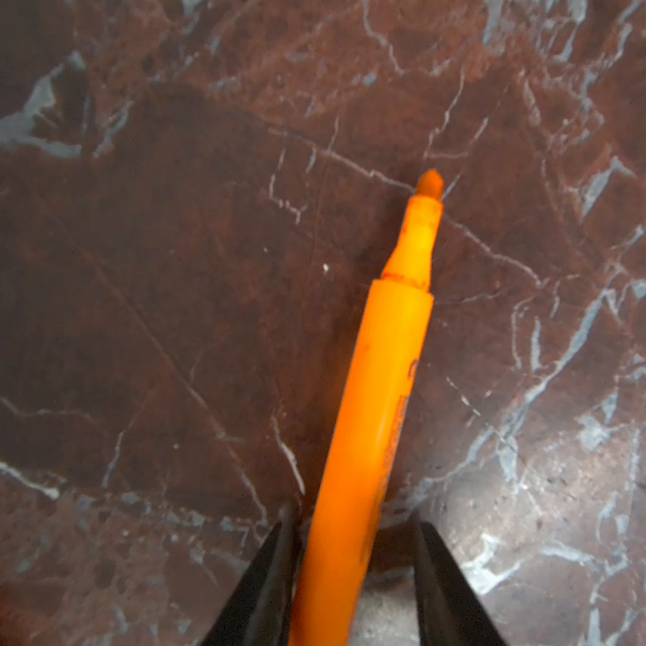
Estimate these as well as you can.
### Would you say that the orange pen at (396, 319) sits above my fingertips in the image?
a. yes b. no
a.

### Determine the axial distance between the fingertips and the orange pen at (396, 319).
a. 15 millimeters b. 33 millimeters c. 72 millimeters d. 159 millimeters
a.

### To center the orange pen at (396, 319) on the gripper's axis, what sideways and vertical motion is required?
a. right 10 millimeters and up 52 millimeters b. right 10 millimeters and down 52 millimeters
a.

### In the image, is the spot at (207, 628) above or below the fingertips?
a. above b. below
b.

